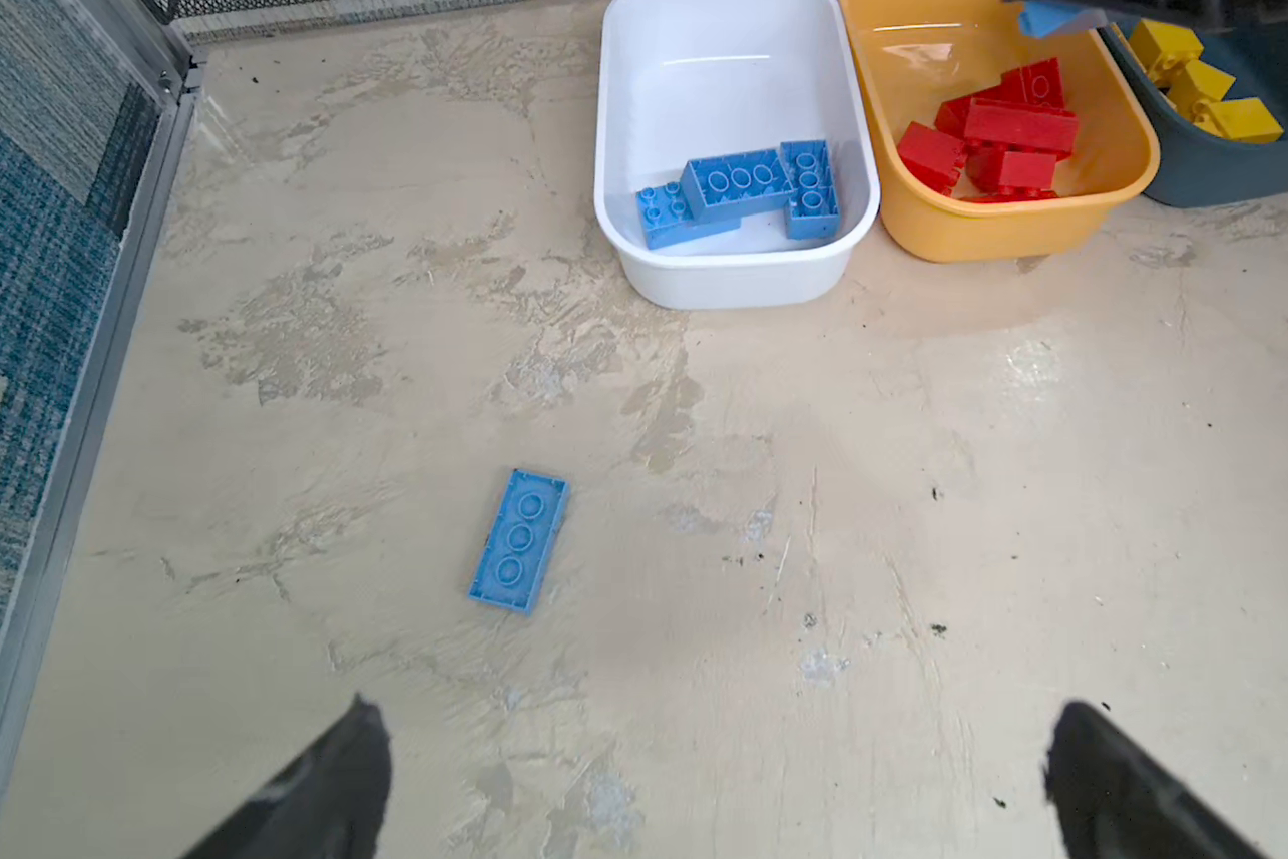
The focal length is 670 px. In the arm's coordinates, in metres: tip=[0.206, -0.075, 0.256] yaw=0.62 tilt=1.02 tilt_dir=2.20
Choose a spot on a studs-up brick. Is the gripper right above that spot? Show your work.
Studs-up brick: at (739, 184)
Spot straight below the gripper: (719, 777)
Offset right in the image ≈ 0.015 m
Offset up in the image ≈ 0.299 m
Image right, in the arm's axes = (cos(yaw), sin(yaw)) = (cos(0.62), sin(0.62)) = (0.814, 0.581)
Image up, in the arm's axes = (-sin(yaw), cos(yaw)) = (-0.581, 0.814)
Move = offset right × image right + offset up × image up = 0.015 × (0.814, 0.581) + 0.299 × (-0.581, 0.814) = (-0.162, 0.252) m
New position = tip + move = (0.206, -0.075) + (-0.162, 0.252) = (0.044, 0.177) m
Length of the move = √((-0.162)² + 0.252²) = 0.300 m
Lined up (within 0.02 m)? 0.300 ≥ 0.02, so no
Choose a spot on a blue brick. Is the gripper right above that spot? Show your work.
Blue brick: at (518, 548)
Spot straight below the gripper: (719, 777)
Offset right in the image ≈ -0.100 m
Offset up in the image ≈ 0.094 m
Image right, in the arm's axes = (cos(yaw), sin(yaw)) = (cos(0.62), sin(0.62)) = (0.814, 0.581)
Image up, in the arm's axes = (-sin(yaw), cos(yaw)) = (-0.581, 0.814)
Move = offset right × image right + offset up × image up = -0.100 × (0.814, 0.581) + 0.094 × (-0.581, 0.814) = (-0.136, 0.018) m
New position = tip + move = (0.206, -0.075) + (-0.136, 0.018) = (0.070, -0.057) m
Length of the move = √((-0.136)² + 0.018²) = 0.137 m
Lined up (within 0.02 m)? 0.137 ≥ 0.02, so no
